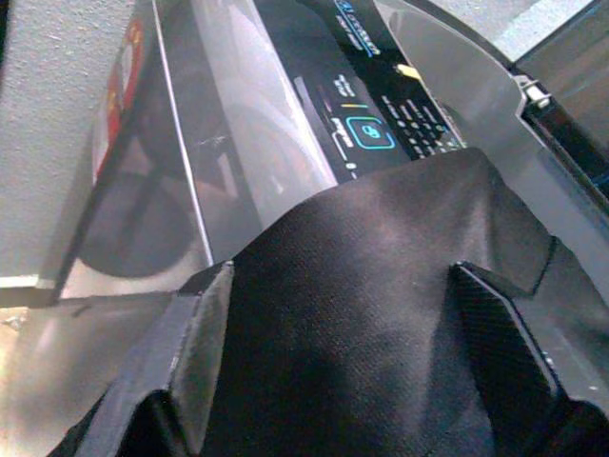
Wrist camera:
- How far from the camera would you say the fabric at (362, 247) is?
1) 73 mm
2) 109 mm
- 2
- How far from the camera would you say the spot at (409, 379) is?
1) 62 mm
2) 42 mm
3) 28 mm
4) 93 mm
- 4
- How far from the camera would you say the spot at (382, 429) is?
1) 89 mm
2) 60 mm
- 1
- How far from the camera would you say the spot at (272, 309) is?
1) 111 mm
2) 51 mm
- 1
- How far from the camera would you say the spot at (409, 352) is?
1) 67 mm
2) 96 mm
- 2
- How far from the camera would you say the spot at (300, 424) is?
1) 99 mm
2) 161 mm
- 1
